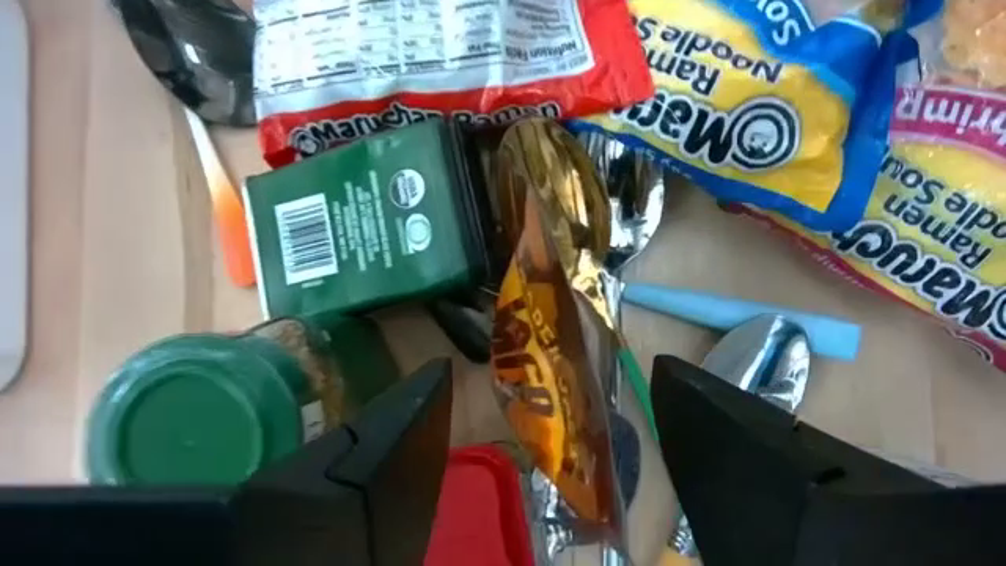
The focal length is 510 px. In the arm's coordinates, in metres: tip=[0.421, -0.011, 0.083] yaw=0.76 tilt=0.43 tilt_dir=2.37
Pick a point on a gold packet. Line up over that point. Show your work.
Gold packet: at (549, 329)
Spot straight below the gripper: (544, 364)
Error right in the picture ~ 0.002 m
Error up in the picture ~ 0.011 m
Picture right, in the arm's axes = (cos(yaw), sin(yaw)) = (cos(0.76), sin(0.76)) = (0.725, 0.689)
Picture up, in the arm's axes = (-sin(yaw), cos(yaw)) = (-0.689, 0.725)
Move = error right * picture right + error up * picture up = 0.002 * (0.725, 0.689) + 0.011 * (-0.689, 0.725) = (-0.006, 0.009) m
Target = tip + move = (0.421, -0.011) + (-0.006, 0.009) = (0.415, -0.002) m
Distance to move = sqrt((-0.006)**2 + 0.009**2) = 0.011 m
Lined up before moving (within 0.02 m)? 0.011 < 0.02, so yes
